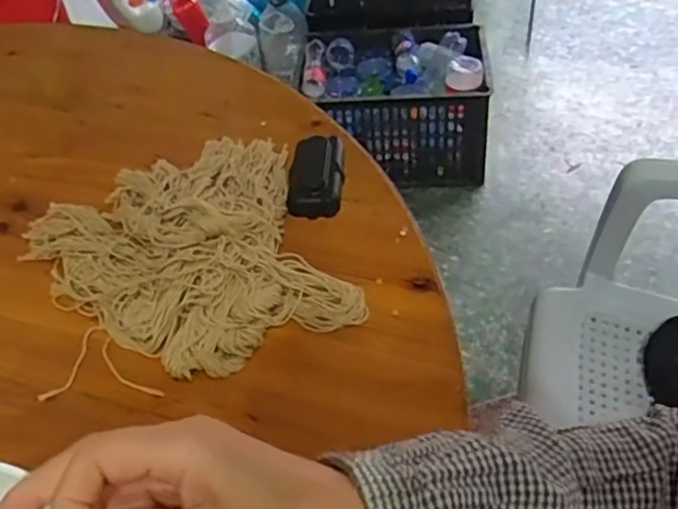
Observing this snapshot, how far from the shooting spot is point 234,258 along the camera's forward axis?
0.541 m

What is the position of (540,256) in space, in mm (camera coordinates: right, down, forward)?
(481, 5, 1580)

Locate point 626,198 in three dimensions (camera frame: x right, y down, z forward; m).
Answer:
(0.386, -0.075, 0.891)

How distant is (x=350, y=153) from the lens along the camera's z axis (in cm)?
68.3

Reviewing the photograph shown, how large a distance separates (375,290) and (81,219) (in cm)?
29.0

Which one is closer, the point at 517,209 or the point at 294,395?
the point at 294,395

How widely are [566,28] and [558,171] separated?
715 millimetres

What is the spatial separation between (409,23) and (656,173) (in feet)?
3.844

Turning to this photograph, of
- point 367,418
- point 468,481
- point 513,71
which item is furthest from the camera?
point 513,71

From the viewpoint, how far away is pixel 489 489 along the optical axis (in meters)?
0.308

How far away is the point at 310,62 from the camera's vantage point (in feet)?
5.528

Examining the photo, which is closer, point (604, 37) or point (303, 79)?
point (303, 79)

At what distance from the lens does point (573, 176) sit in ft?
5.828

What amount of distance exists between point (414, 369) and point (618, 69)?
1.894 meters

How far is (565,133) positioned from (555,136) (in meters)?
0.033

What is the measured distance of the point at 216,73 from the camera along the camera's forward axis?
2.690ft

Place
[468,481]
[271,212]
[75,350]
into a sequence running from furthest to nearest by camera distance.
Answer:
[271,212] → [75,350] → [468,481]

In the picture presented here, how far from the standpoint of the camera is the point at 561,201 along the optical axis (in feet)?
5.523

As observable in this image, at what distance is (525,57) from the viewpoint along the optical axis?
2224 millimetres

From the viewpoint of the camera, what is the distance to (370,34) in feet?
5.809

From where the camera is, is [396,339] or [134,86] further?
[134,86]

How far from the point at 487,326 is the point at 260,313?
3.353 ft

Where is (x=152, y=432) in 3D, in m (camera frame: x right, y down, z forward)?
(-0.075, 0.071, 0.266)
